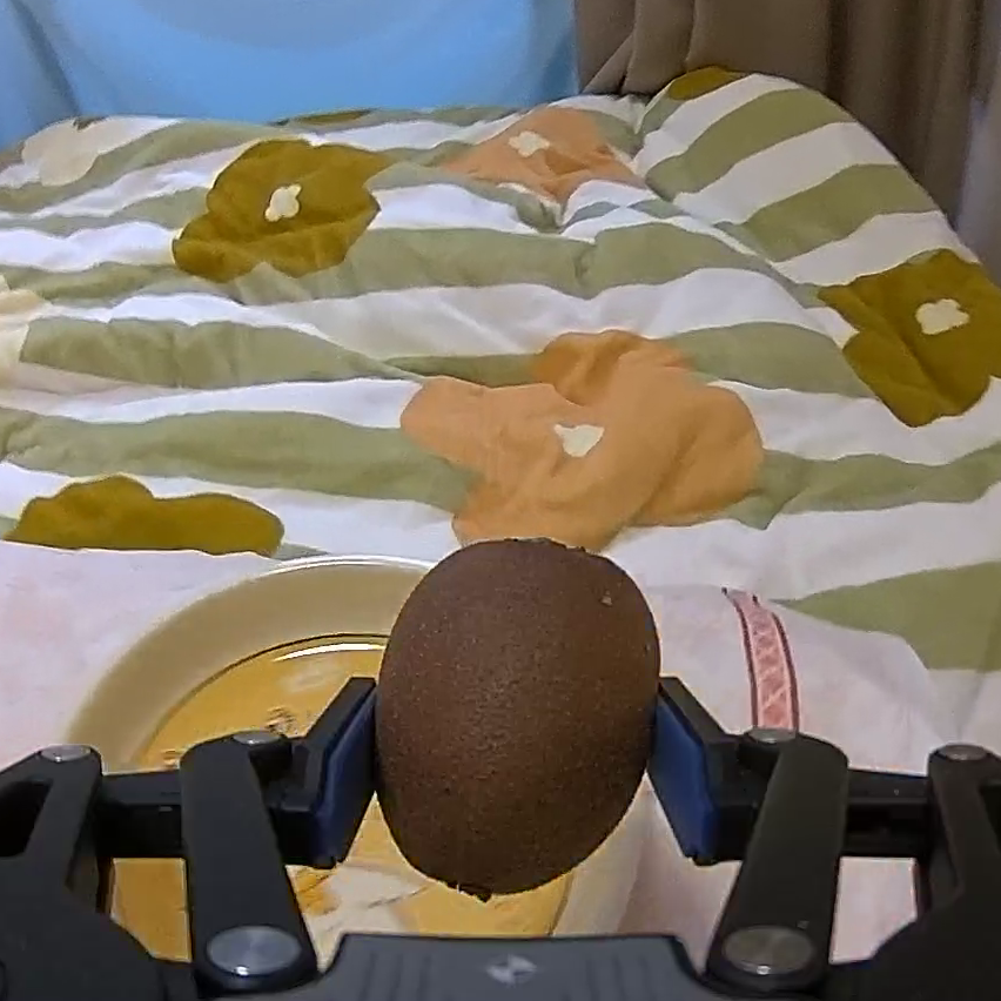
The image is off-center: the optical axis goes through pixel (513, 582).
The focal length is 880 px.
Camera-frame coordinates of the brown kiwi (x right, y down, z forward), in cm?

(0.1, 3.0, 11.7)

